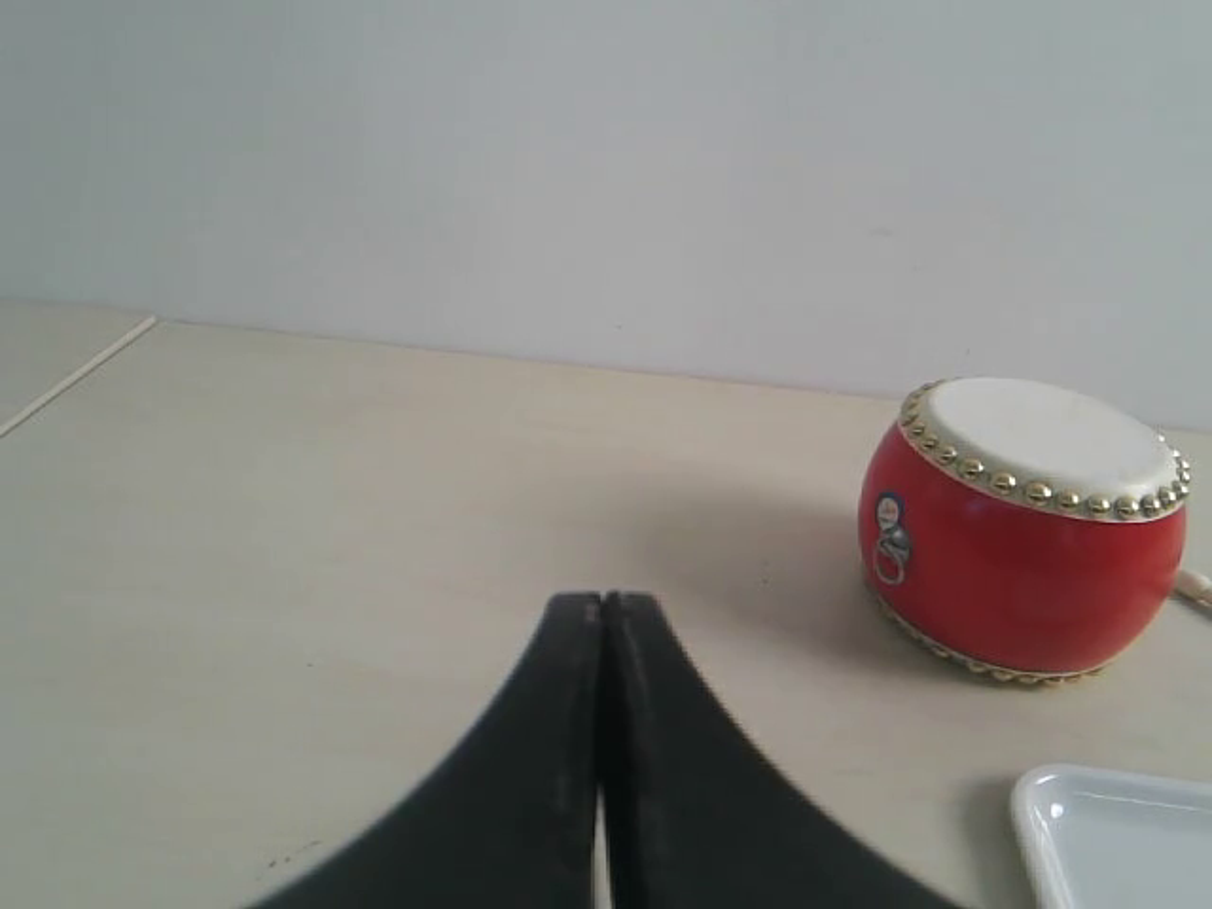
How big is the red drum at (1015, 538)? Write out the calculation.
Actual size: about 14.4 cm
Edges: (972, 670), (1065, 391)
Apparent size = sqrt((1065 - 972)^2 + (670 - 391)^2) = 294 px
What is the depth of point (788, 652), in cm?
44.0
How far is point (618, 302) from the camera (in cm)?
69.5
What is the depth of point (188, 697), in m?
0.39
